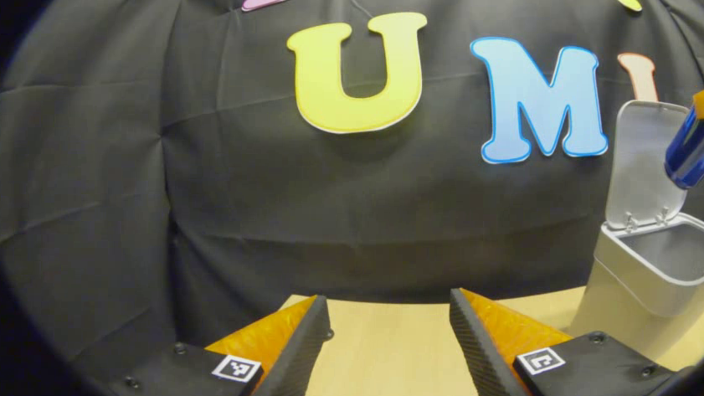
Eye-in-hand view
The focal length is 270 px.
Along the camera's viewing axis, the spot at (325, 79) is 580 millimetres out.
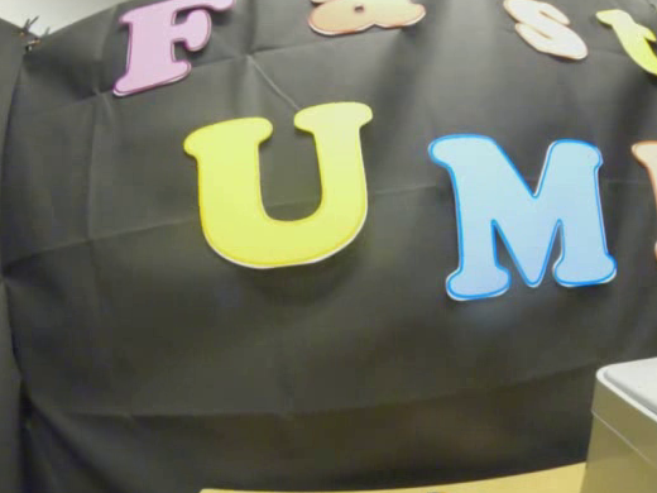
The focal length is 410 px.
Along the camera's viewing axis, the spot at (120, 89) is 825 millimetres out.
